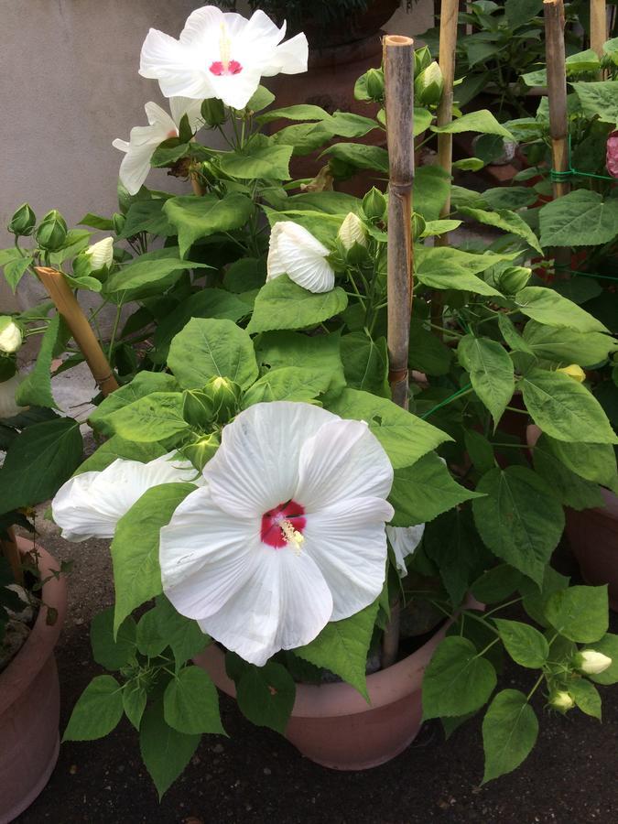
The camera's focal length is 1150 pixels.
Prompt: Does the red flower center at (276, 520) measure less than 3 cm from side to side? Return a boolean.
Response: False

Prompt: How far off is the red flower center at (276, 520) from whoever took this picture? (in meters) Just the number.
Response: 1.036

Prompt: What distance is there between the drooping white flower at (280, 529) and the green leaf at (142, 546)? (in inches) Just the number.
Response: 5.0

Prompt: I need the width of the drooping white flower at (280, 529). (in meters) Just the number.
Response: 0.223

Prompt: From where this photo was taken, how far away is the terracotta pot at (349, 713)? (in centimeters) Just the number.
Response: 152.7

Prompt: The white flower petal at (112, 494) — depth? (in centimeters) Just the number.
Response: 110.8

